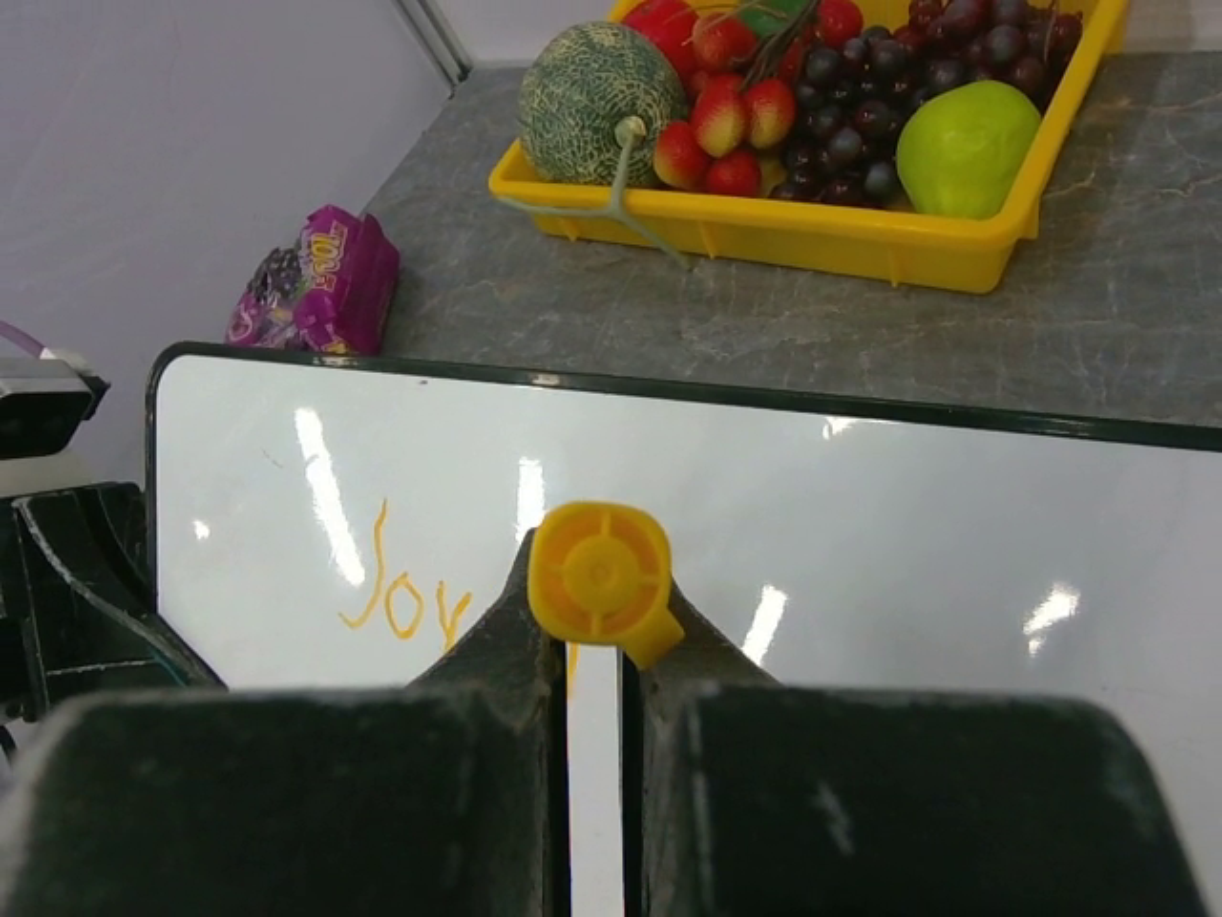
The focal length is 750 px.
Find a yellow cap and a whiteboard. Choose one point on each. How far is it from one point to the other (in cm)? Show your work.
Yellow cap: at (600, 554), depth ≈ 8.0 cm
Whiteboard: at (884, 549), depth ≈ 20.0 cm
Offset in the image plane ≈ 7.7 cm
Depth offset = 20.0 - 8.0 = 12.0 cm
Total distance = √(offset in the image plane² + depth offset²) = √(7.7² + 12.0²) = 14.3 cm
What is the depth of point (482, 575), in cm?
25.5
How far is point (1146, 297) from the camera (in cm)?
37.3
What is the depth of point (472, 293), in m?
0.61
